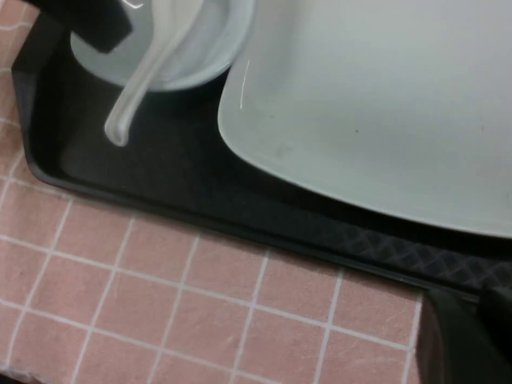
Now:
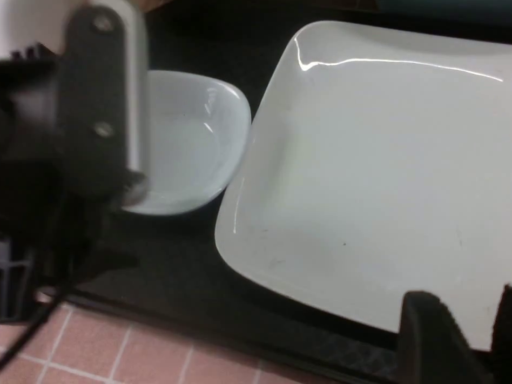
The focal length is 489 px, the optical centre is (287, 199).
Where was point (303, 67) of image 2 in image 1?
out of view
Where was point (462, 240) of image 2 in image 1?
[484, 125]
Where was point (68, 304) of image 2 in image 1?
[67, 193]
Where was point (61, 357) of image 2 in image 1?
[64, 246]
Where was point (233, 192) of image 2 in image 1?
[238, 72]
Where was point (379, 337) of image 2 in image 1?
[392, 226]
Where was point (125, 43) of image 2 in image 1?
moved
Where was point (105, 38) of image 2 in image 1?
moved
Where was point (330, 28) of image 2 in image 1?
out of view
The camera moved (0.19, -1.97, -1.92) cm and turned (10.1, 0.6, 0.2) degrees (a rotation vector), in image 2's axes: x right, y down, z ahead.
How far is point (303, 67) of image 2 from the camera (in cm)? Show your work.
In image 1: out of view, so can't triangulate
Estimated depth: about 41.9 cm
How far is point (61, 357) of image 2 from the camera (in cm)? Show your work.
In image 1: (64, 246)
Lens distortion: small
Without the rotation = (64, 246) rotated by (-10.1, -0.6, -0.2) degrees = (50, 337)
Parallax in y = 337 - 357 = -20 px
Pixels from centre = 337 - 199 = 138 px
Depth = (focal length * move down - pixels from centre * move ahead) / parallax = (489 * (-1.97) - 138 * (-1.92)) / (-20) = (-963.33 - (-264.96)) / (-20) = -698.37 / (-20) = 34.9 cm
